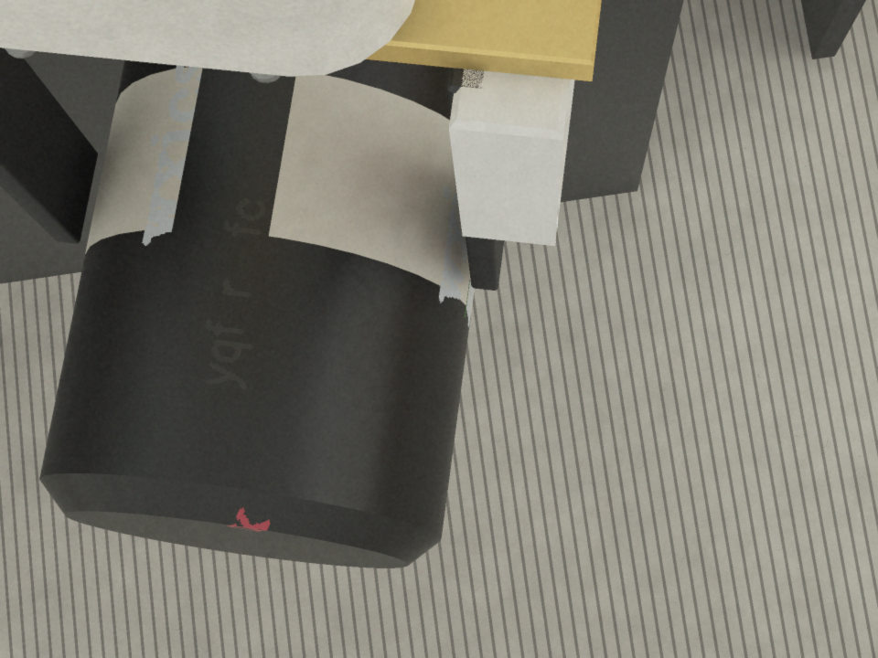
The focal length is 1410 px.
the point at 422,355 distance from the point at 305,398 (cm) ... 2.8
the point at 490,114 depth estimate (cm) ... 19.1
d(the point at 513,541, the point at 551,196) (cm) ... 99.2
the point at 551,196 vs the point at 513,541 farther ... point at 513,541
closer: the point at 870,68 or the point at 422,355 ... point at 422,355
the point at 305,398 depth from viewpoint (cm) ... 25.5
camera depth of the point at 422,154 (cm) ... 27.5
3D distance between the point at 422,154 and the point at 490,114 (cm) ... 8.5
